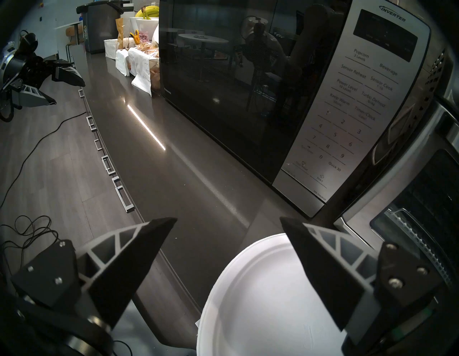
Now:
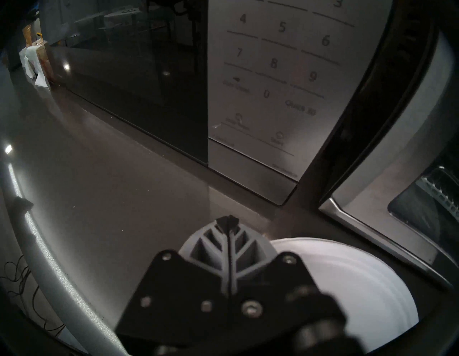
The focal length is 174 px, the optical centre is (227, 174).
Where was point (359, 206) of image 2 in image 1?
[354, 222]
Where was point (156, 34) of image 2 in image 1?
[274, 112]
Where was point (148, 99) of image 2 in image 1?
[249, 138]
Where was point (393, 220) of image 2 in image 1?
[372, 233]
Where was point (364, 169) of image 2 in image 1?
[359, 201]
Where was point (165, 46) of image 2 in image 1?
[277, 119]
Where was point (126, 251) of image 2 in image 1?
[218, 217]
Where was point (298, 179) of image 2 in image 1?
[325, 201]
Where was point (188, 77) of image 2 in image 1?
[283, 137]
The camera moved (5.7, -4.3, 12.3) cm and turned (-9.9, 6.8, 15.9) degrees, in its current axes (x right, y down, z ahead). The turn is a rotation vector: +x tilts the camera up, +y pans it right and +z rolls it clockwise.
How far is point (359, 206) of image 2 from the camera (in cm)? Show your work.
In image 1: (354, 222)
Lens distortion: too large to triangulate
Depth ~ 11.2 cm
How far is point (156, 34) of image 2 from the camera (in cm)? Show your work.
In image 1: (274, 112)
Lens distortion: too large to triangulate
Depth ~ 10.7 cm
